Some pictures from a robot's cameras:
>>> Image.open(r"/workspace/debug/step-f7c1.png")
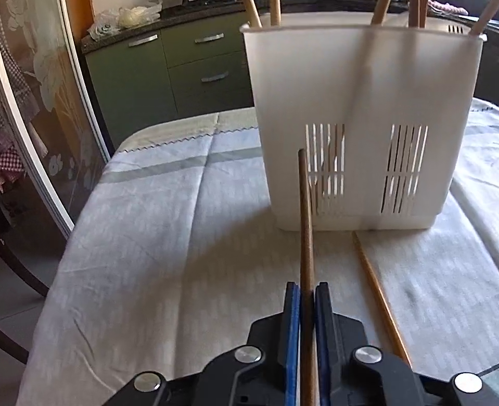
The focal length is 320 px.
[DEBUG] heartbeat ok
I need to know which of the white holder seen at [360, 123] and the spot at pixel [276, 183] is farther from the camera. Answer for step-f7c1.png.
spot at pixel [276, 183]
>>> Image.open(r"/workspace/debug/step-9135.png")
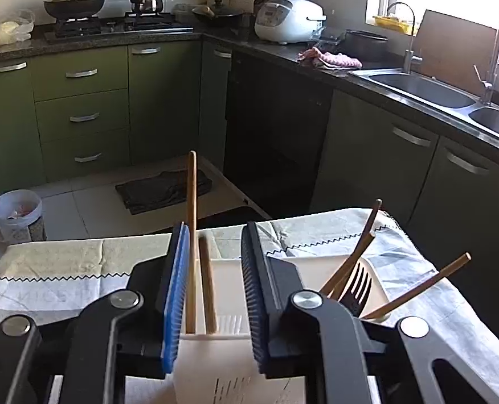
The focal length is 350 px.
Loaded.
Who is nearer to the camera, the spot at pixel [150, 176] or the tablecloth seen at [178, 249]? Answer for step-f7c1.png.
tablecloth seen at [178, 249]
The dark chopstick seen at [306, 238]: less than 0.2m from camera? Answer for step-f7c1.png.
Yes.
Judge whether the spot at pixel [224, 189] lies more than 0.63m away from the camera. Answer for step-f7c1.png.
No.
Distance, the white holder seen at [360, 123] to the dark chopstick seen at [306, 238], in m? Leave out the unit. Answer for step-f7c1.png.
0.086
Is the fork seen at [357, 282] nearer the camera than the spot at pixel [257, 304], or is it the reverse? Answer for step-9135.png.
spot at pixel [257, 304]
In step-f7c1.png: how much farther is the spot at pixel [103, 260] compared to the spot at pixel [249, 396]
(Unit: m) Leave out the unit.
0.200
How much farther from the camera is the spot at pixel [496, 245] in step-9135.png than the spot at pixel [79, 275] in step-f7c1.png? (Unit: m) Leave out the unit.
0.494
